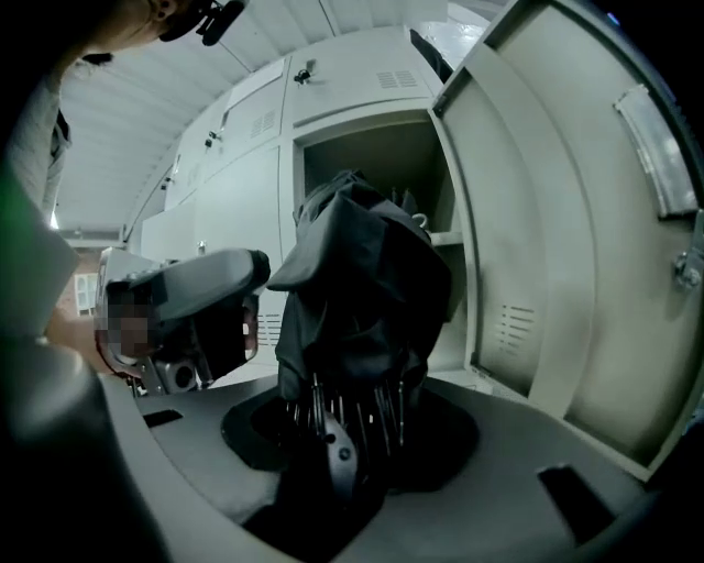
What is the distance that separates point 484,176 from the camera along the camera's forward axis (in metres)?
0.150

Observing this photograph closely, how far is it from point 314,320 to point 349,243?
0.038 meters

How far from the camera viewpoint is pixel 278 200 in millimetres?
253

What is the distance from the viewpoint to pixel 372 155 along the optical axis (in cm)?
32.7

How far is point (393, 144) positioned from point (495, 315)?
14.67 inches

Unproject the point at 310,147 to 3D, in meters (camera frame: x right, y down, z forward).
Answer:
(-0.079, -0.267, 0.266)

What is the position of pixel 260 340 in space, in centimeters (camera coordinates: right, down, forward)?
(-17.2, 10.6, 28.3)

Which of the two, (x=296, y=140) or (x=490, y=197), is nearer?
(x=490, y=197)

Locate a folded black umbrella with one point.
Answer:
[358, 287]

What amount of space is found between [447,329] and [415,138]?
0.448 m

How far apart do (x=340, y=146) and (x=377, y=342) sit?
37.0 cm

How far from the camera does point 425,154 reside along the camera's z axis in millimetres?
329

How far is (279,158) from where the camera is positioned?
24.9 centimetres

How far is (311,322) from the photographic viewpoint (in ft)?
0.243

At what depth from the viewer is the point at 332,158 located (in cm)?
32.6

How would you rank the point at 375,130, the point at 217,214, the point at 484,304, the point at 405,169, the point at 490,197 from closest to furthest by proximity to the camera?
the point at 490,197, the point at 484,304, the point at 375,130, the point at 217,214, the point at 405,169

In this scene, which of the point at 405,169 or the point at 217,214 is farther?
the point at 405,169

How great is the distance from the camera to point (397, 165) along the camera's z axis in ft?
1.236
